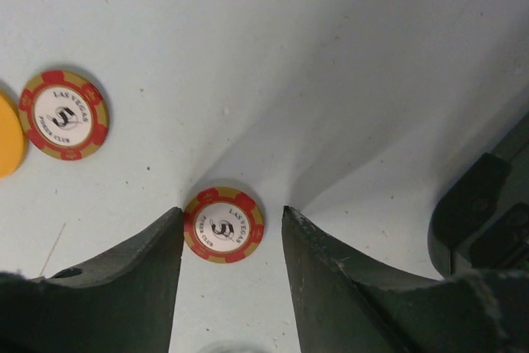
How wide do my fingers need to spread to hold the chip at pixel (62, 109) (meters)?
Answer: 0.041 meters, roughly.
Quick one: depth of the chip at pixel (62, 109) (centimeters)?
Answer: I'd say 13.9 centimeters.
